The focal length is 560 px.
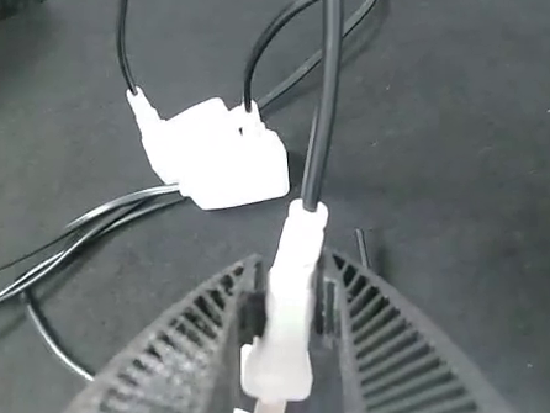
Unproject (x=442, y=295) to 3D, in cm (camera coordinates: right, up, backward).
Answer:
(7.1, -3.8, -23.3)

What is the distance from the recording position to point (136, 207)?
0.309 meters

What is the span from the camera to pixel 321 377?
9.24 inches

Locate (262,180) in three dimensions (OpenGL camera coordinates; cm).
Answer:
(-0.6, 1.3, -27.4)

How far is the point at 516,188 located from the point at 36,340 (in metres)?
0.244

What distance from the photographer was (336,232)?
26.4cm

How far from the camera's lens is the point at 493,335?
219 millimetres

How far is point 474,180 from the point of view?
252 millimetres

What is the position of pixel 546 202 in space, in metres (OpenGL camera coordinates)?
(0.118, 0.002, -0.235)

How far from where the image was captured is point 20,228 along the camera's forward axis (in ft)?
1.090

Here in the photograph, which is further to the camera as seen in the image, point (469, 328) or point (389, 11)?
point (389, 11)

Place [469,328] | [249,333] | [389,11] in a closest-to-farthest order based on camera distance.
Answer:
[249,333], [469,328], [389,11]

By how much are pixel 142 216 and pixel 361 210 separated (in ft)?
0.395

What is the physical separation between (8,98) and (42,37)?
5.4 cm

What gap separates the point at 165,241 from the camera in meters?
0.295

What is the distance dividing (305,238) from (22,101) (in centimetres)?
32.1

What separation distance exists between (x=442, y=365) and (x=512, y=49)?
0.231 meters

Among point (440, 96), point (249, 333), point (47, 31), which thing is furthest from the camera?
point (47, 31)

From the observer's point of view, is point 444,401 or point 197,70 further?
point 197,70

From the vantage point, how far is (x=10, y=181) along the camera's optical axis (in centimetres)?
35.3

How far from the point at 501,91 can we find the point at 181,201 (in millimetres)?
173

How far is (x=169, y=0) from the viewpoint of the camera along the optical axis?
38.8 cm

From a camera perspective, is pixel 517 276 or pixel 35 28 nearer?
pixel 517 276
